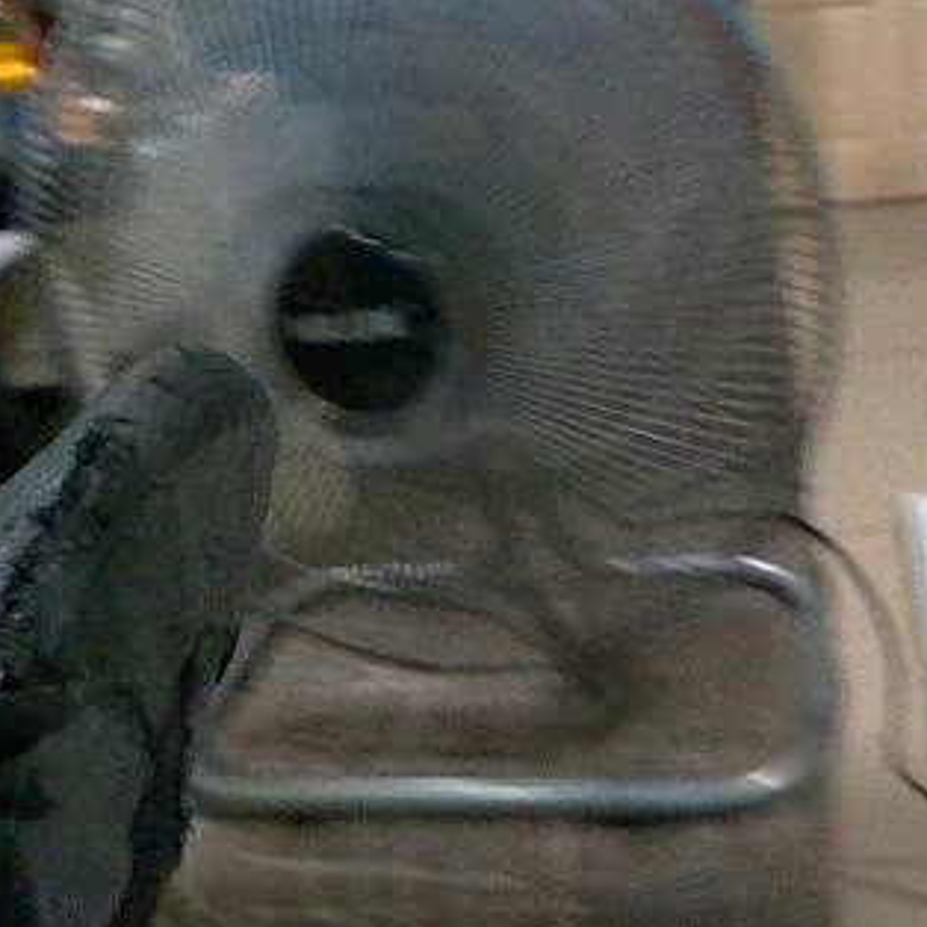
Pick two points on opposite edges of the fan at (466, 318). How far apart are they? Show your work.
True span ≈ 39.0 cm
Edges: (61, 323), (835, 315)
Span in pixels = √((835 − 61)² + (323 − 315)²) = 774 px
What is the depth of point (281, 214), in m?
0.54
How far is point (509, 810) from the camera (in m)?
0.62
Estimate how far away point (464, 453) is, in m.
0.55
